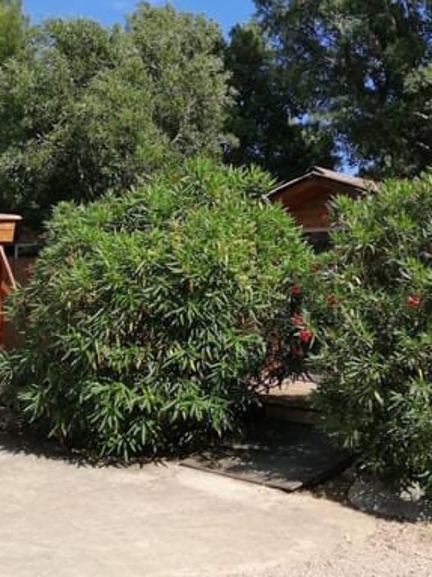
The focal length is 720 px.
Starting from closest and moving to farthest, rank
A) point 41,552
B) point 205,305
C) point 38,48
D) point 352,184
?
point 41,552
point 205,305
point 352,184
point 38,48

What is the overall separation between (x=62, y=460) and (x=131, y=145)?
235 inches

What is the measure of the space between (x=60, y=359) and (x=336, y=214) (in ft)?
8.66

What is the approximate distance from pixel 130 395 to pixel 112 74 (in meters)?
6.84

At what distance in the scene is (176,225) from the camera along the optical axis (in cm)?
619

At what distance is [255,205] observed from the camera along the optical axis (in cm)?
670

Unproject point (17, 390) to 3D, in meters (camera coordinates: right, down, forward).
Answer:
(-1.87, 0.96, 6.97)

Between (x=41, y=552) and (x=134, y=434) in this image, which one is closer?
(x=41, y=552)

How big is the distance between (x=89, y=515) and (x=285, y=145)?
14.7 m

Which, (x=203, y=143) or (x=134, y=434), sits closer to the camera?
(x=134, y=434)

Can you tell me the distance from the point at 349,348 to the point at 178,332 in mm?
1651

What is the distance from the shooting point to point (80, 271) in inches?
235

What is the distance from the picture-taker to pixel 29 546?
4414 millimetres

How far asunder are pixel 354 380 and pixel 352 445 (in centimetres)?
56

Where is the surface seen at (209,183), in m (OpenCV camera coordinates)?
(-0.06, -0.99, 6.71)

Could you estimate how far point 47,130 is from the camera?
11.2 m

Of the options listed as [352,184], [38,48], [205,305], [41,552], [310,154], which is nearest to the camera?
[41,552]

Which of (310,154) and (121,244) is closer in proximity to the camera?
(121,244)

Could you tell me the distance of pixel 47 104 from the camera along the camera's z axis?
10.9 m

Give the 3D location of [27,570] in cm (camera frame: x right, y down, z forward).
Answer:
(-101, 151, 405)

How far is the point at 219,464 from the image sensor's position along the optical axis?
20.5ft

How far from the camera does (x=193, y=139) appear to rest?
12879 mm

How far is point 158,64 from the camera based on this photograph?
1321cm
